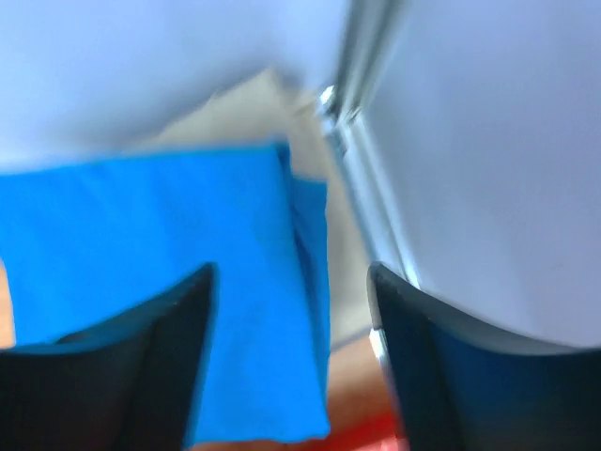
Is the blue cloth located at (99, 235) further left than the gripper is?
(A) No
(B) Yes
B
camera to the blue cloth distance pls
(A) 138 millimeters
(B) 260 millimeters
B
